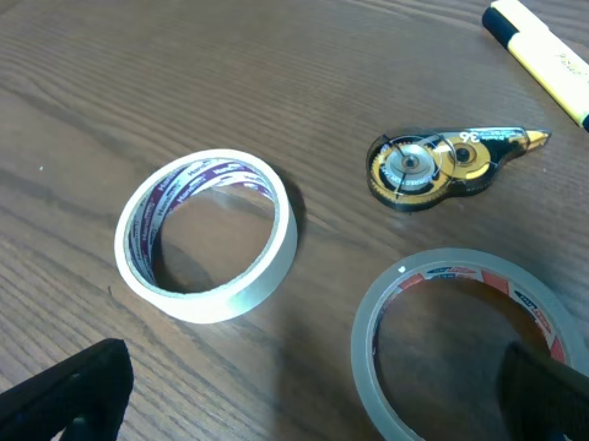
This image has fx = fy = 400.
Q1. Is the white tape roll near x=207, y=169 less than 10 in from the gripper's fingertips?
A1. yes

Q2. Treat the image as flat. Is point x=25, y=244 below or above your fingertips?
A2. above

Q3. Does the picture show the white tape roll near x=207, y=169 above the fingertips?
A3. yes

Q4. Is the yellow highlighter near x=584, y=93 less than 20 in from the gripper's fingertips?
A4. yes

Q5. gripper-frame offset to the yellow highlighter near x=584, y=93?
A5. right: 6.0 in / up: 1.6 in / forward: 6.2 in

